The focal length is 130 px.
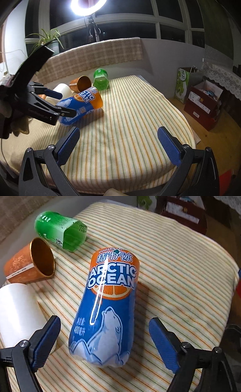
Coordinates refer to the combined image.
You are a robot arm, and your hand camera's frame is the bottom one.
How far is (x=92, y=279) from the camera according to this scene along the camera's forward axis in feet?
0.43

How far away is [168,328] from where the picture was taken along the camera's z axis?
16.0 cm

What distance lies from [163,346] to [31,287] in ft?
0.74

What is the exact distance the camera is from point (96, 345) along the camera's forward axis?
0.10 meters

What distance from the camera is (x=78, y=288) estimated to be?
189 mm

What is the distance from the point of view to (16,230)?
19.0cm

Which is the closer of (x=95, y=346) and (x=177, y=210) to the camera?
(x=95, y=346)

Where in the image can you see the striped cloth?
(175, 277)

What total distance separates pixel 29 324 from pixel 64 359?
0.235ft

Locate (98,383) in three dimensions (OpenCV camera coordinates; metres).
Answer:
(-0.024, 0.116, 0.134)

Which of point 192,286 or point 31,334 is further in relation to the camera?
point 192,286

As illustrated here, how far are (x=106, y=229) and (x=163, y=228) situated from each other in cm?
12.2

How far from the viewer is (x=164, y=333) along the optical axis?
90 millimetres

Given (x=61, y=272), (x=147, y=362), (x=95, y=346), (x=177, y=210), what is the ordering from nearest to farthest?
(x=95, y=346) → (x=147, y=362) → (x=61, y=272) → (x=177, y=210)

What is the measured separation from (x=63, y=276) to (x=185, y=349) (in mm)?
200

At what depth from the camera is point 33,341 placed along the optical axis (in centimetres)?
6.7

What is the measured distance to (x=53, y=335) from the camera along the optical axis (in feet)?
0.30

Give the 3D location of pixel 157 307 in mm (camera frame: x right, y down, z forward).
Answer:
(51, 19, 173)
